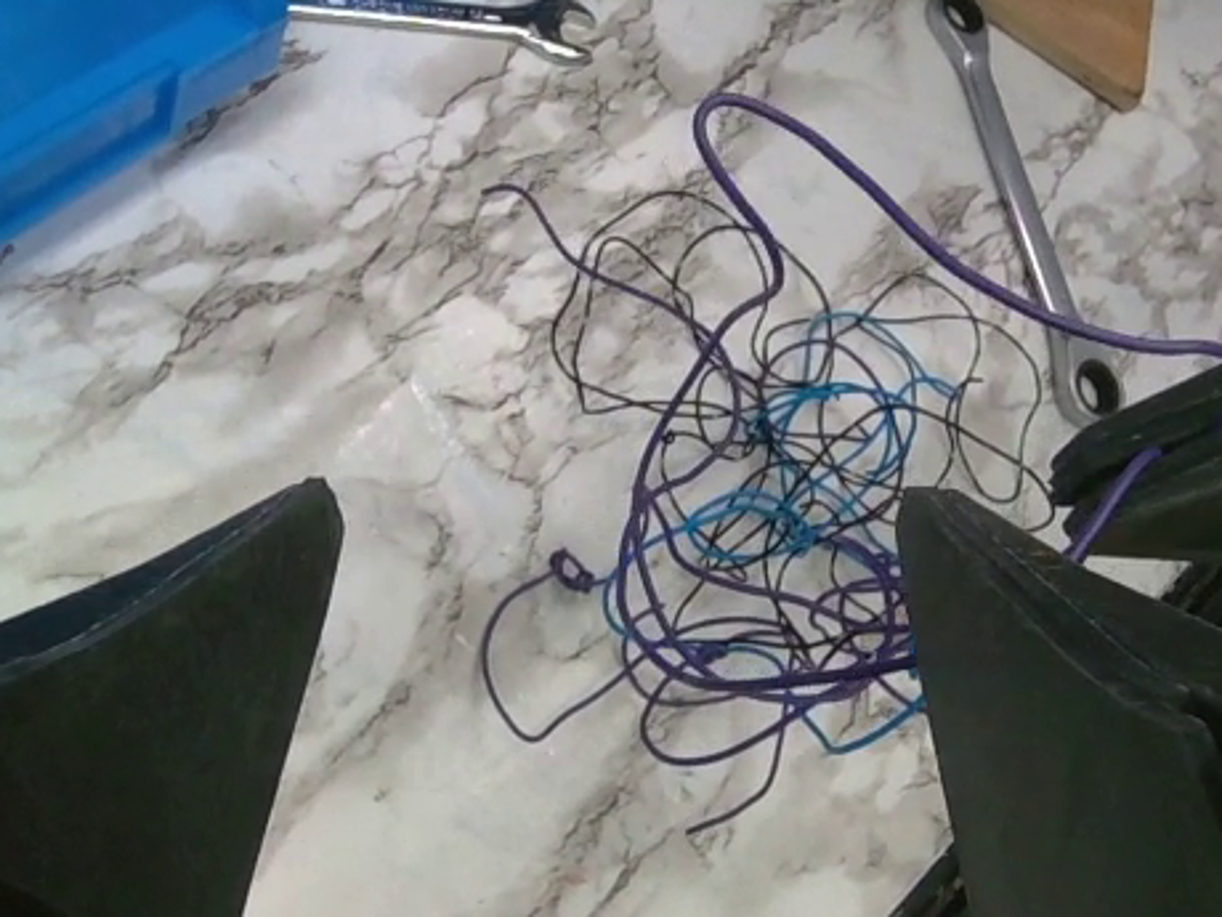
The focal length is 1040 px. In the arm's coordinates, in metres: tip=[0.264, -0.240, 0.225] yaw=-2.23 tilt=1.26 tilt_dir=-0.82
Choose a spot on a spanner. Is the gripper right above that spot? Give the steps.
Spanner: pixel (1082, 373)
Going straight down, the gripper lands at: (364, 653)
Offset right in the image: about 0.321 m
Offset up in the image: about 0.141 m
Image right, in the arm's axes = (cos(yaw), sin(yaw)) = (cos(-2.23), sin(-2.23)) = (-0.612, -0.790)
Image up, in the arm's axes = (-sin(yaw), cos(yaw)) = (0.790, -0.612)
Move = offset right * image right + offset up * image up = 0.321 * (-0.612, -0.790) + 0.141 * (0.790, -0.612) = (-0.085, -0.340) m
Goal = tip + move = (0.264, -0.240) + (-0.085, -0.340) = (0.179, -0.580) m
Length of the move = sqrt((-0.085)^2 + (-0.340)^2) = 0.350 m
Lined up (within 0.02 m)? 0.350 >= 0.02, so no
